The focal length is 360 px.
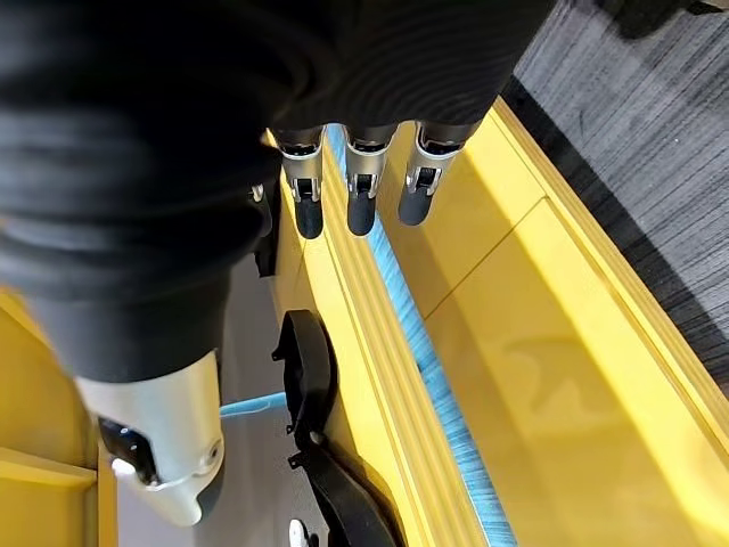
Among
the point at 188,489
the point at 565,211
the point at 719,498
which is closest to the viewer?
the point at 188,489

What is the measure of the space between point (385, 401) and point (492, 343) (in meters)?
0.47

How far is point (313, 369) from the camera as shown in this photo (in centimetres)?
40.1

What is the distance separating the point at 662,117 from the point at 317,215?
0.66 metres

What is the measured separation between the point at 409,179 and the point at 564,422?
0.57 m

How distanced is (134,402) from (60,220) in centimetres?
3.5

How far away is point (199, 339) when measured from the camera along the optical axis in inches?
2.60

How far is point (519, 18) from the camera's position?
6.4 cm

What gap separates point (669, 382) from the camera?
412 millimetres

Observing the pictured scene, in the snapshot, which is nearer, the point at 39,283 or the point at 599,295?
the point at 39,283

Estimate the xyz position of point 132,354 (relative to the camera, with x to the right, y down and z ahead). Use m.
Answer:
(-0.036, 0.011, 0.060)

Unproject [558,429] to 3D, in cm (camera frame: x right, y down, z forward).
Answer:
(33.0, 21.5, 57.0)

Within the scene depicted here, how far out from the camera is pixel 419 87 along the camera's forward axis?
0.249 feet

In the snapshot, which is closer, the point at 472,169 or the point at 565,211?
the point at 565,211

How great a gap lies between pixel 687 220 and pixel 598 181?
0.16 metres

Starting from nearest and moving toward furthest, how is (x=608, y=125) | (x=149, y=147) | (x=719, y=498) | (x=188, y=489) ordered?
(x=149, y=147), (x=188, y=489), (x=719, y=498), (x=608, y=125)

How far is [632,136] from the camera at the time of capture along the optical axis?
58.9 centimetres

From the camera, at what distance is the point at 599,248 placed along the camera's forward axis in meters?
0.47

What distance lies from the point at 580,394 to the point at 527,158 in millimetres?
356

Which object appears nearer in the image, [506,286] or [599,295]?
[599,295]

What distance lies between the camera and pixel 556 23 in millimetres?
683

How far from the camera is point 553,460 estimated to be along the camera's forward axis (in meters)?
0.59

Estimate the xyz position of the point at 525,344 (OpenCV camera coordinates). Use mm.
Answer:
(299, 89, 610)
